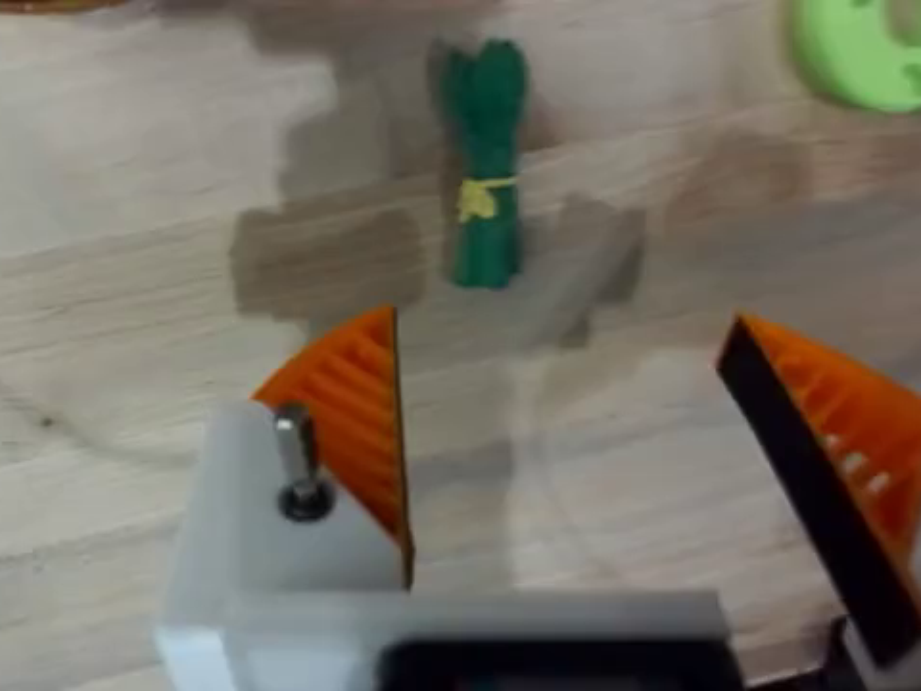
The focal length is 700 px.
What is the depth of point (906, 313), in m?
0.350
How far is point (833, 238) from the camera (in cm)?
33.7
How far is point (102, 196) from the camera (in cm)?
29.0
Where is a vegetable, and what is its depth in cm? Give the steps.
Pixel: (480, 164)
Endpoints: (481, 43), (481, 286)
Size in pixels = 286 - 43 = 243 px
True size ≈ 9.7 cm
Depth = focal length × true size / size in pixels = 700 × 9.7 / 243 = 27.9 cm
